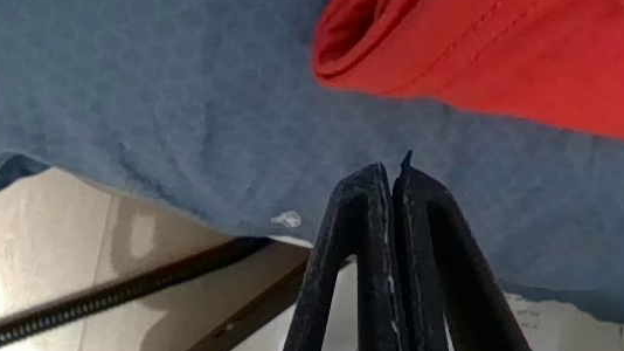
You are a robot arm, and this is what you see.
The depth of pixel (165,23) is 20.5 centimeters.
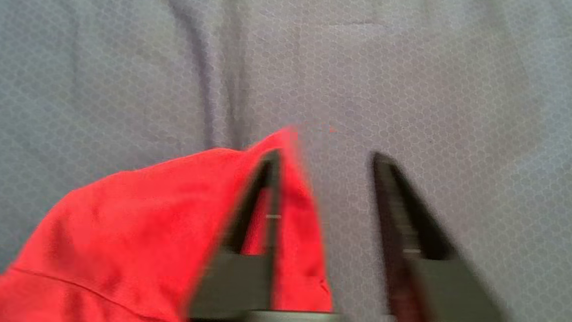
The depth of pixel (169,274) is 16.7 centimeters.
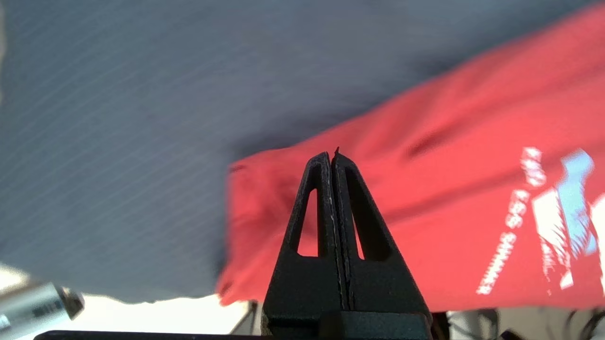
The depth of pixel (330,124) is 19.6 centimeters.
